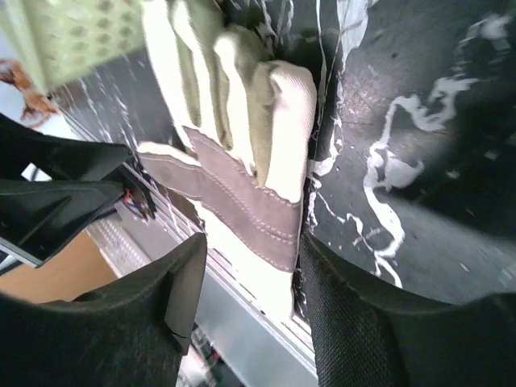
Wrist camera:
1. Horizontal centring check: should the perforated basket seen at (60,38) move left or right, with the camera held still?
Right
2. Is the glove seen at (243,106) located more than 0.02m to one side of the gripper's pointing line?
Yes
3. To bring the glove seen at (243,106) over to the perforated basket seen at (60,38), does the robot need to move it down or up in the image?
Up
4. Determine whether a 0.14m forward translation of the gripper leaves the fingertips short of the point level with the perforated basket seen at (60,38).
No
